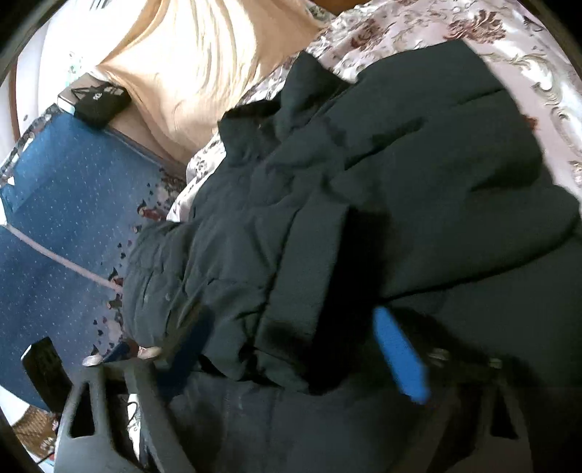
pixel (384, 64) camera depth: 15.5 centimeters.
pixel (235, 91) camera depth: 83.7 centimeters.
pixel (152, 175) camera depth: 102.3 centimeters.
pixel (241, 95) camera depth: 80.5 centimeters.
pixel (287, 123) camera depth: 25.8 centimeters.
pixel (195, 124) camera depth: 94.8 centimeters.
